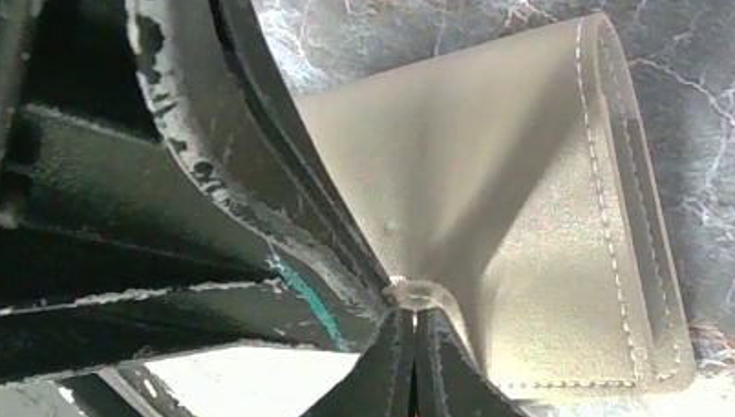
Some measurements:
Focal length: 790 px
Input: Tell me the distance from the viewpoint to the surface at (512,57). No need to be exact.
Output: It's about 0.15 meters away.
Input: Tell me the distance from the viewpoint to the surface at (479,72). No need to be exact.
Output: It's about 0.15 meters away.
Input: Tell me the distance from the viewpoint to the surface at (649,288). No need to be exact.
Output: It's about 0.15 meters away.
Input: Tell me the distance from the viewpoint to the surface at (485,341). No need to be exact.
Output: It's about 0.15 meters away.
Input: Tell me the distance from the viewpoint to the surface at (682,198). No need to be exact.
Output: It's about 0.16 meters away.
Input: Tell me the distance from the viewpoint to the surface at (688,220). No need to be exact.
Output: It's about 0.16 meters away.
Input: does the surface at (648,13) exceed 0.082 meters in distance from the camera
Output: yes
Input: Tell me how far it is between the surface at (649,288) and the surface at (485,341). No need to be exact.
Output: Just about 0.03 meters.
